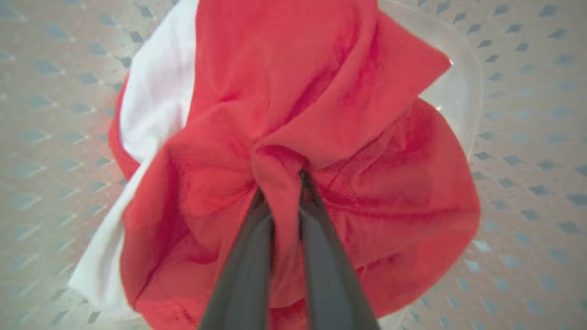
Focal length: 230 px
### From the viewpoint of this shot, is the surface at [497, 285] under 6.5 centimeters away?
No.

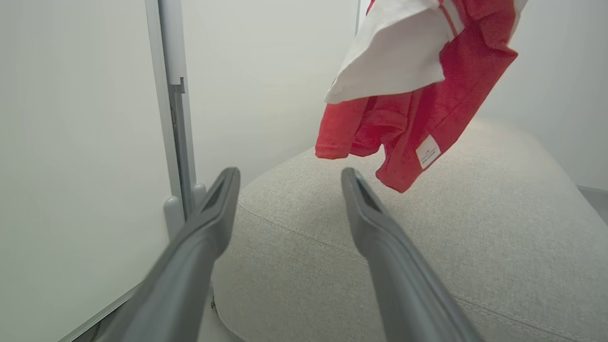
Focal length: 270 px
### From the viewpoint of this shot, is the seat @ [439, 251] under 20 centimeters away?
No.

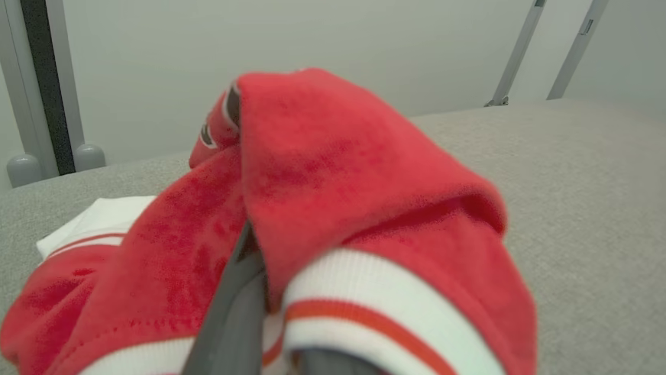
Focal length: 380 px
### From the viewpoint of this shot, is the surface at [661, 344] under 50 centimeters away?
Yes.

